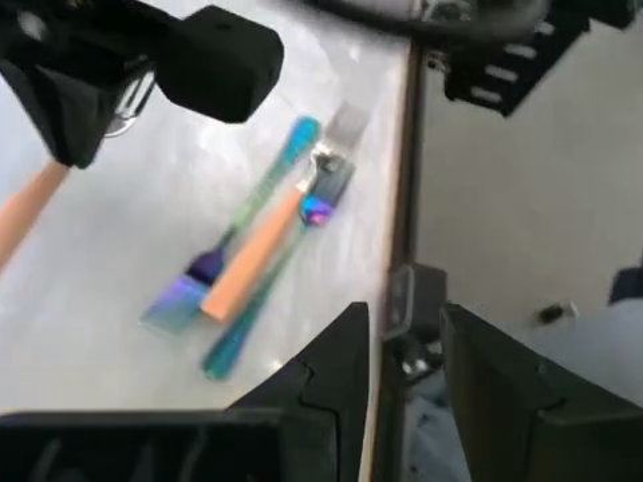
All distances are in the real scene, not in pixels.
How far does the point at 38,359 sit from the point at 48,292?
0.130 feet

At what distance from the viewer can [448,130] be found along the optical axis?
1504 mm

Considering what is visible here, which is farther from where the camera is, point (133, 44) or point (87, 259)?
point (87, 259)

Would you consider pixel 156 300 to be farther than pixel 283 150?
No

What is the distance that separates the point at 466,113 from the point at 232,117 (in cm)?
154.3

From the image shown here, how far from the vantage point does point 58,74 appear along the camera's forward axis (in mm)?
196

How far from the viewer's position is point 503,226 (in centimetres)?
138.6

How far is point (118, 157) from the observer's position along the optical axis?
321 mm

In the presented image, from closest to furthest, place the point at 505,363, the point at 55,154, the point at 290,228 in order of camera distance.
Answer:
the point at 505,363 → the point at 55,154 → the point at 290,228

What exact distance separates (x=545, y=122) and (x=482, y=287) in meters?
0.800

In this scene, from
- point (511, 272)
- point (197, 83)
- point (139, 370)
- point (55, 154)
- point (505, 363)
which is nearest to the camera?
point (505, 363)

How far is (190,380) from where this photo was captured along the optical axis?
0.890 feet

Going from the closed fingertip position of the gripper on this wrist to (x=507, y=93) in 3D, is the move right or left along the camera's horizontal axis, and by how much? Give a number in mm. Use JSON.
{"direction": "right", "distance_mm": 256}

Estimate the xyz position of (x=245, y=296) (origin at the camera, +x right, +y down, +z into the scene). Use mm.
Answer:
(-49, 37, 293)

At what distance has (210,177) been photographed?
327 millimetres

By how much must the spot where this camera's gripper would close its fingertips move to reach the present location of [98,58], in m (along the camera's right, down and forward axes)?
(-0.116, -0.098, 0.087)

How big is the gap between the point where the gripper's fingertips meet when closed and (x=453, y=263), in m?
1.251

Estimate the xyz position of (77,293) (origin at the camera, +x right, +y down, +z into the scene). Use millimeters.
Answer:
(-148, 33, 281)

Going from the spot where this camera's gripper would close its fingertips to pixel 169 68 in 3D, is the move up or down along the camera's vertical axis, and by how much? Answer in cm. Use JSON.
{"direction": "up", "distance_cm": 9.0}

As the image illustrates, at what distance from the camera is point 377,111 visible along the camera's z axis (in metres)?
0.380

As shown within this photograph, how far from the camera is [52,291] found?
0.917 feet

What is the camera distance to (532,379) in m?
0.063

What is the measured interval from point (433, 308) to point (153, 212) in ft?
0.652

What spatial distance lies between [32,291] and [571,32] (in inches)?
24.41

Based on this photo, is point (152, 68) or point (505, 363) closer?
point (505, 363)

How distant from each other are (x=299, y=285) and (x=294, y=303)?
1.3 centimetres

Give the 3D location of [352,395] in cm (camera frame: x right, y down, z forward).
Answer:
(0.5, 2.5, 7.0)
